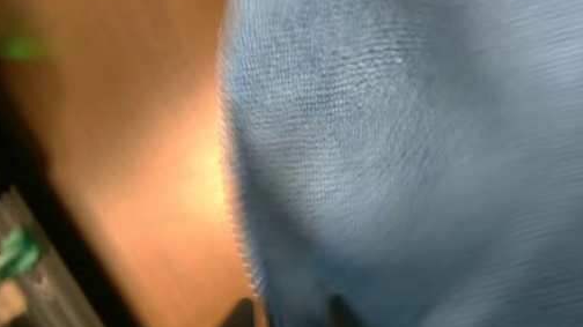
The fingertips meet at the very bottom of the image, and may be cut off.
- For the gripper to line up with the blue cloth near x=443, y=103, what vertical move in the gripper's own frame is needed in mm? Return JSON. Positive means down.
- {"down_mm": -45}
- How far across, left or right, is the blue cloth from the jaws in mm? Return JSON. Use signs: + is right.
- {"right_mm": 52}
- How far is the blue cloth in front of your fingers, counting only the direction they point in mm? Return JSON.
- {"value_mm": 52}
